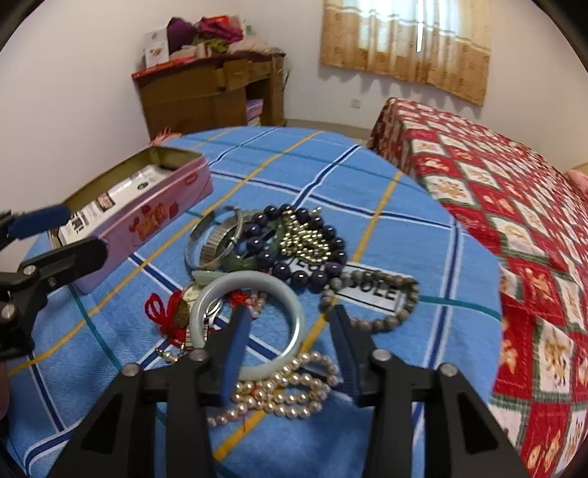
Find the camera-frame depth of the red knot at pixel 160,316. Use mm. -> 131 millimetres
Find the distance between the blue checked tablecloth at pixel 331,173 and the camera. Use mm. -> 272 millimetres
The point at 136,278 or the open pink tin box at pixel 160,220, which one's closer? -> the point at 136,278
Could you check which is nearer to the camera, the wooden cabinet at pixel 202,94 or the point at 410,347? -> the point at 410,347
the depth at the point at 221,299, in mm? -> 155 millimetres
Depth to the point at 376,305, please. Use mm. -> 151 millimetres
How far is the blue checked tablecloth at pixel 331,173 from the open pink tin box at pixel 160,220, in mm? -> 201 millimetres
